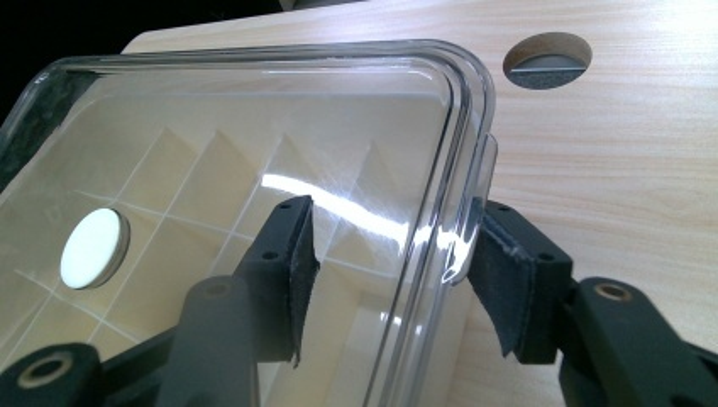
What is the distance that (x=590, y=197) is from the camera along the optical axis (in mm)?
179

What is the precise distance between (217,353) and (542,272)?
5.7 cm

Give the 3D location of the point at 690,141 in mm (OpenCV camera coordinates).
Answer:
(158, -29, 174)

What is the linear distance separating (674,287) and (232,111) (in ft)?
0.711

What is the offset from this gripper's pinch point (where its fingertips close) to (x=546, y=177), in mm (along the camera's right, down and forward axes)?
(90, -20, 80)

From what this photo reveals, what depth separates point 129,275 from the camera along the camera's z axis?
0.543 feet

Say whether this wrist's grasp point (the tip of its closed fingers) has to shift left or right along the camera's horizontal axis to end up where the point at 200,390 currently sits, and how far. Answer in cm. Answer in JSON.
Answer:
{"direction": "left", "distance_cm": 2.9}

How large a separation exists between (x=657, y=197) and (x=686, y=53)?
0.091 metres

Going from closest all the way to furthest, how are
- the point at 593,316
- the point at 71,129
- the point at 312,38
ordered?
1. the point at 593,316
2. the point at 71,129
3. the point at 312,38

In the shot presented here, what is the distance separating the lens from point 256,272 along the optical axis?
0.068m

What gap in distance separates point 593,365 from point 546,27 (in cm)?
24.5

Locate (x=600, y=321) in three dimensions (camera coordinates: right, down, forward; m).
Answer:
(0.039, 0.019, 0.058)

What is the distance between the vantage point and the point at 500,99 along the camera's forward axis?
227 mm

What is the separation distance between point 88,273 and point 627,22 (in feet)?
1.030

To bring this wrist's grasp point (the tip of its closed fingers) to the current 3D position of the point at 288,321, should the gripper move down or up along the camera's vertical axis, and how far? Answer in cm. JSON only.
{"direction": "down", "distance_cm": 1.7}

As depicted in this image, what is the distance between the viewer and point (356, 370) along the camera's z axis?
0.171 metres

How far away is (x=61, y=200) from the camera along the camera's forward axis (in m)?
0.211

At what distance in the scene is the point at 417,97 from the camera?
0.138m

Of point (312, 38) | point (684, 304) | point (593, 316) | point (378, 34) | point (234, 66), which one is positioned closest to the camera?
point (593, 316)

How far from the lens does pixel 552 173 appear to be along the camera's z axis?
192 mm

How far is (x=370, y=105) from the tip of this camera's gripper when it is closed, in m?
0.065

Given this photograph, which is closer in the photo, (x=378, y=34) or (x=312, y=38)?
(x=378, y=34)

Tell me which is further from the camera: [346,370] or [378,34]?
[378,34]

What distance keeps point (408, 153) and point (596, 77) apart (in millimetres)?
149

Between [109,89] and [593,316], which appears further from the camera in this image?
[109,89]

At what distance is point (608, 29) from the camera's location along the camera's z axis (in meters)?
0.222

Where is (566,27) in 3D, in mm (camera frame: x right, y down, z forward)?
(134, -112, 235)
